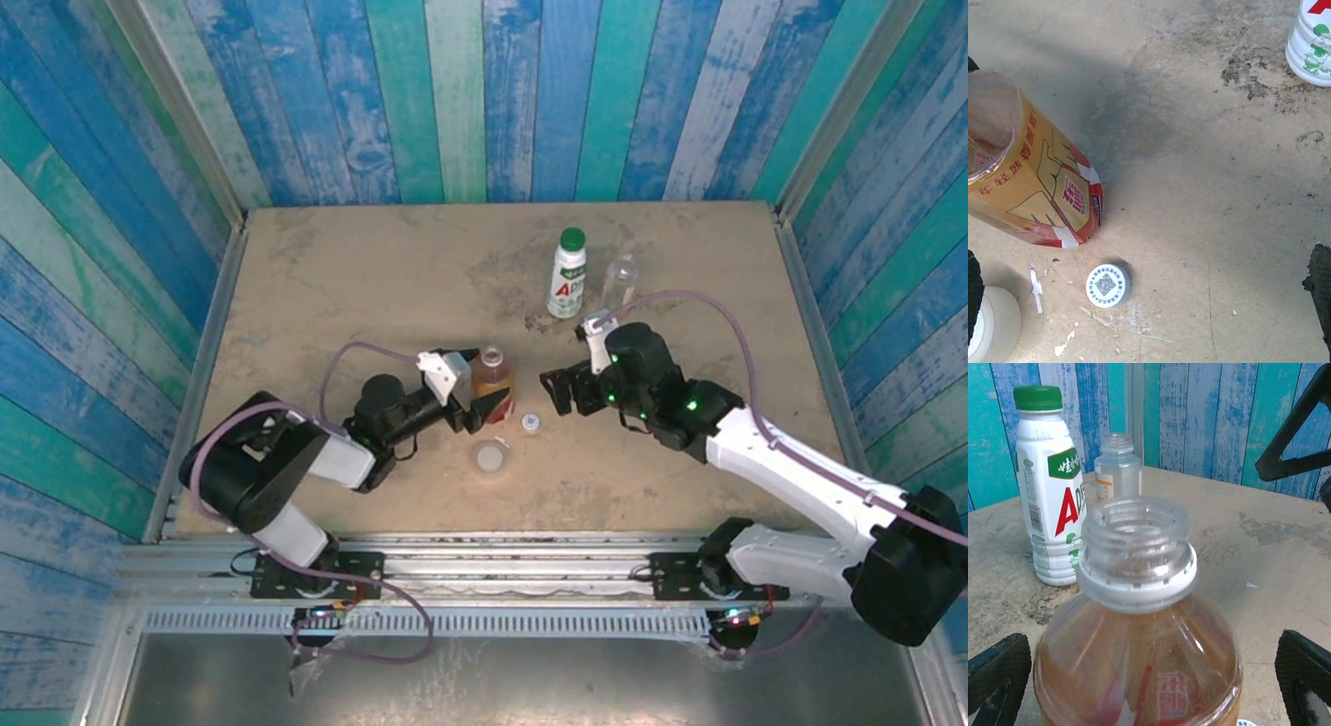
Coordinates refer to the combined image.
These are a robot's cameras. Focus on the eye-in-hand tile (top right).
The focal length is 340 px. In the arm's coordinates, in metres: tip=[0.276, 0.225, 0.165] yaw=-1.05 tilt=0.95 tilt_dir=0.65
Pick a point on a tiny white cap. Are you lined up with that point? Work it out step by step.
Tiny white cap: at (1108, 284)
Spot straight below the gripper: (1187, 296)
Error right in the image ≈ -0.054 m
Error up in the image ≈ 0.009 m
Image right, in the arm's axes = (cos(yaw), sin(yaw)) = (cos(-1.05), sin(-1.05)) = (0.498, -0.867)
Image up, in the arm's axes = (-sin(yaw), cos(yaw)) = (0.867, 0.498)
Move = error right × image right + error up × image up = -0.054 × (0.498, -0.867) + 0.009 × (0.867, 0.498) = (-0.019, 0.051) m
Target = tip + move = (0.276, 0.225) + (-0.019, 0.051) = (0.257, 0.276) m
Length of the move = √((-0.019)² + 0.051²) = 0.054 m
Lined up (within 0.02 m)? 0.054 ≥ 0.02, so no
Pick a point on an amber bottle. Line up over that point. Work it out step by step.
Amber bottle: at (999, 170)
Spot straight below the gripper: (1187, 296)
Error right in the image ≈ -0.070 m
Error up in the image ≈ 0.046 m
Image right, in the arm's axes = (cos(yaw), sin(yaw)) = (cos(-1.05), sin(-1.05)) = (0.498, -0.867)
Image up, in the arm's axes = (-sin(yaw), cos(yaw)) = (0.867, 0.498)
Move = error right × image right + error up × image up = -0.070 × (0.498, -0.867) + 0.046 × (0.867, 0.498) = (0.005, 0.084) m
Target = tip + move = (0.276, 0.225) + (0.005, 0.084) = (0.281, 0.309) m
Length of the move = √(0.005² + 0.084²) = 0.084 m
Lined up before the move (within 0.02 m)? 0.084 ≥ 0.02, so no
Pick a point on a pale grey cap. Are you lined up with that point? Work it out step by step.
Pale grey cap: at (999, 321)
Spot straight below the gripper: (1187, 296)
Error right in the image ≈ -0.129 m
Error up in the image ≈ -0.015 m
Image right, in the arm's axes = (cos(yaw), sin(yaw)) = (cos(-1.05), sin(-1.05)) = (0.498, -0.867)
Image up, in the arm's axes = (-sin(yaw), cos(yaw)) = (0.867, 0.498)
Move = error right × image right + error up × image up = -0.129 × (0.498, -0.867) + (-0.015) × (0.867, 0.498) = (-0.077, 0.104) m
Target = tip + move = (0.276, 0.225) + (-0.077, 0.104) = (0.199, 0.329) m
Length of the move = √((-0.077)² + 0.104²) = 0.129 m
Lined up (within 0.02 m)? 0.129 ≥ 0.02, so no
